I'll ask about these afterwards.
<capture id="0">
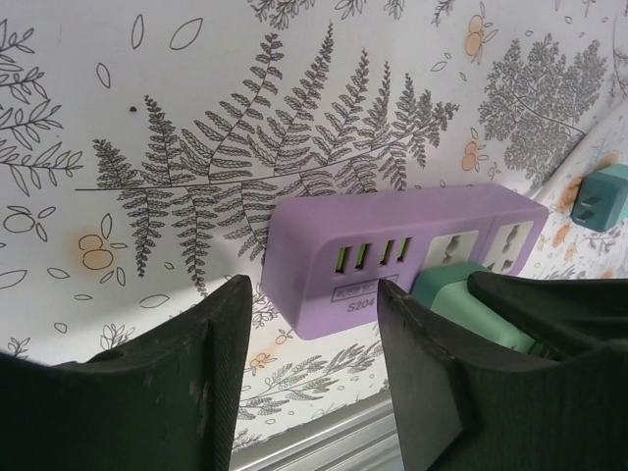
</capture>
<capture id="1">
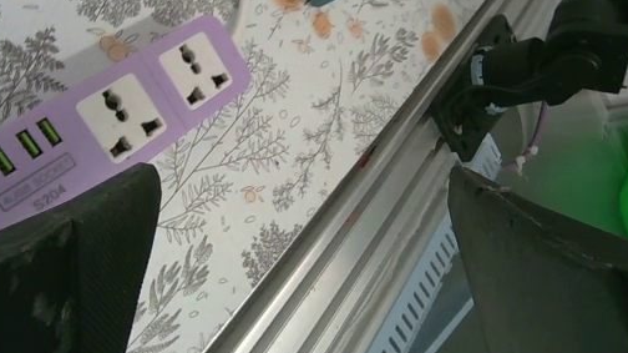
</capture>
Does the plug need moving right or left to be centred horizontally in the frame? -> right
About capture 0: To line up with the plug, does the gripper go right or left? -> right
